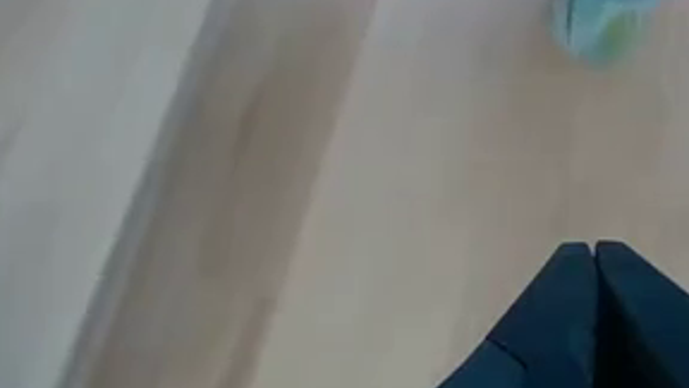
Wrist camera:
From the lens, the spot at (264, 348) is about 433 mm away.
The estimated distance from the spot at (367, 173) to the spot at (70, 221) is 190 mm.
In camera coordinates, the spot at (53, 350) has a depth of 292 mm.
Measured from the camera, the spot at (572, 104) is 465 mm away.
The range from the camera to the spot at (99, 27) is 329 mm.
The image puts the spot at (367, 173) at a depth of 459 mm.
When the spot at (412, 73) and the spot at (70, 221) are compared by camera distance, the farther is the spot at (412, 73).
